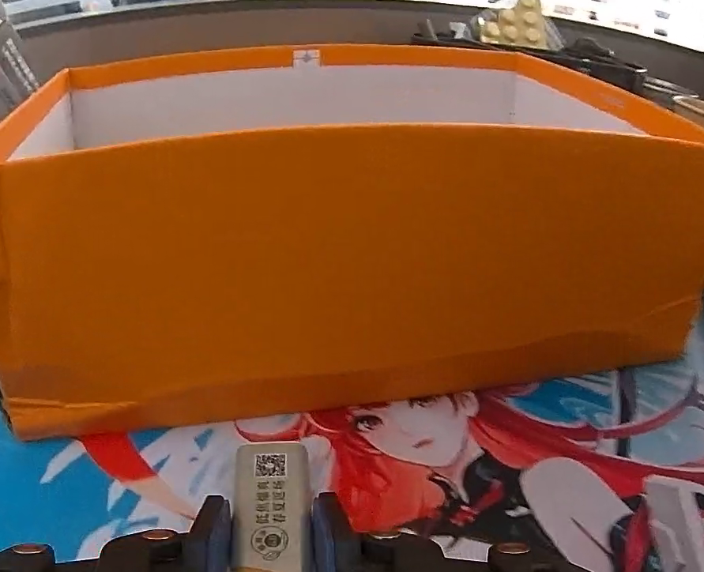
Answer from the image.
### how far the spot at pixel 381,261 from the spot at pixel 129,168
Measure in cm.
7.6

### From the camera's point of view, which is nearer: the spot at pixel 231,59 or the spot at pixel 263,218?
spot at pixel 263,218

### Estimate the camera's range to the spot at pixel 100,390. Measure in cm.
17.5

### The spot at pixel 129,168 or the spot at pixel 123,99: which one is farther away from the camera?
spot at pixel 123,99

